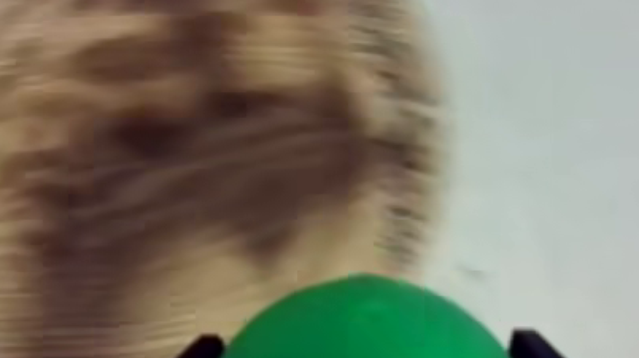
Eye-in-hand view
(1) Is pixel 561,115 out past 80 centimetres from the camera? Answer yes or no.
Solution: no
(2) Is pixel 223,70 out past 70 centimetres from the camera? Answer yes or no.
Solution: no
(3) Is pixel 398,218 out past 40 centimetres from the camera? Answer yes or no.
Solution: no
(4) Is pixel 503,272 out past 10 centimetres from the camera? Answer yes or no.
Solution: yes
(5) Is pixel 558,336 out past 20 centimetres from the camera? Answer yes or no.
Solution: yes
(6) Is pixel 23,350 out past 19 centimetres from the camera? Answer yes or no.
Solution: yes
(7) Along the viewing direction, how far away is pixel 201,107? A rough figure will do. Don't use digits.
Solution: thirty centimetres
